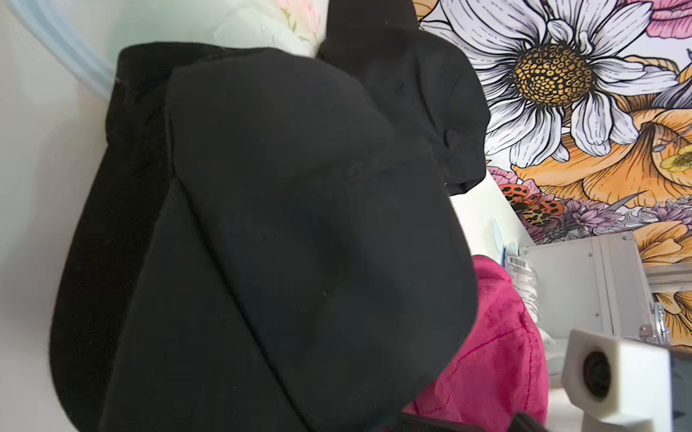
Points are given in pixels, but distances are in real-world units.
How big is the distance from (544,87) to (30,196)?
54.4 cm

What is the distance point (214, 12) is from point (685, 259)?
0.943 metres

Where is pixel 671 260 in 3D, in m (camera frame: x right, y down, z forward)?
(0.667, 0.086, 0.757)

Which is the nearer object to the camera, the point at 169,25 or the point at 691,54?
the point at 169,25

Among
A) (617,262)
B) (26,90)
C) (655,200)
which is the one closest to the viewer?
(26,90)

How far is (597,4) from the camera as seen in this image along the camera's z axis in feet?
1.315

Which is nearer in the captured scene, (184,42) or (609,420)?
(609,420)

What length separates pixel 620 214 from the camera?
0.667 metres

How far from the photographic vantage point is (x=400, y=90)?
0.988 feet

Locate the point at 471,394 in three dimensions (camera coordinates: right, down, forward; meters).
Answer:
(0.105, 0.141, 0.302)

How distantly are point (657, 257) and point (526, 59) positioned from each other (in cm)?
57.0

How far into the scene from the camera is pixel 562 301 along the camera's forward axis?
56.3 centimetres

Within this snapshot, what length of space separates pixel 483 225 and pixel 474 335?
0.262 metres

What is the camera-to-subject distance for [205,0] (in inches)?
9.40

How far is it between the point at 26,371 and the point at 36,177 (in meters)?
0.074

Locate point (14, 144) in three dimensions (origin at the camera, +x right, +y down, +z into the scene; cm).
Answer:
(-13.8, -2.8, 14.8)

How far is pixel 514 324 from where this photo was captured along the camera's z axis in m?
0.334

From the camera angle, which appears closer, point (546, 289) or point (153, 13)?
point (153, 13)

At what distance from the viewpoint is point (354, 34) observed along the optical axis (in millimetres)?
318

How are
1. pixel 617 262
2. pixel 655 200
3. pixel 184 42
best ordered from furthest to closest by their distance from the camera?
pixel 655 200, pixel 617 262, pixel 184 42

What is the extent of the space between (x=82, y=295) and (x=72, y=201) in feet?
0.133

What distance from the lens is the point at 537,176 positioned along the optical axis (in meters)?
0.629

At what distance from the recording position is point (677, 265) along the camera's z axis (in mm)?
761
